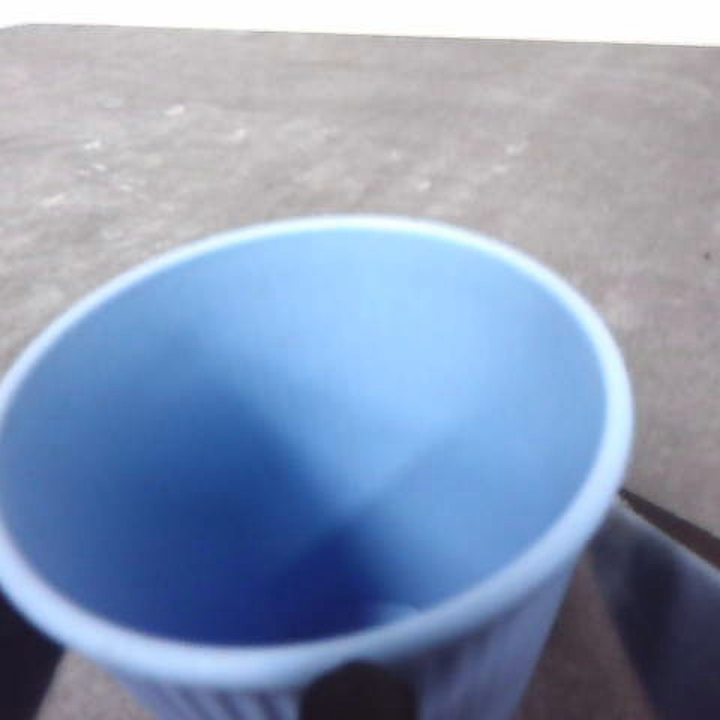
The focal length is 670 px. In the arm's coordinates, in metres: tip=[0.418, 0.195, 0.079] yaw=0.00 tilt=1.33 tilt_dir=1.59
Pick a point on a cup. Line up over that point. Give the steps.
Cup: pixel (306, 450)
Spot straight below the gripper: (357, 621)
Offset right in the image ≈ -0.008 m
Offset up in the image ≈ 0.009 m
Image right, in the arm's axes = (cos(yaw), sin(yaw)) = (cos(0.00), sin(0.00)) = (1.000, 0.000)
Image up, in the arm's axes = (-sin(yaw), cos(yaw)) = (0.000, 1.000)
Move = offset right × image right + offset up × image up = -0.008 × (1.000, 0.000) + 0.009 × (0.000, 1.000) = (-0.008, 0.009) m
Goal = tip + move = (0.418, 0.195) + (-0.008, 0.009) = (0.410, 0.204) m
Length of the move = √((-0.008)² + 0.009²) = 0.012 m
Lined up before the move (within 0.02 m)? 0.012 < 0.02, so yes
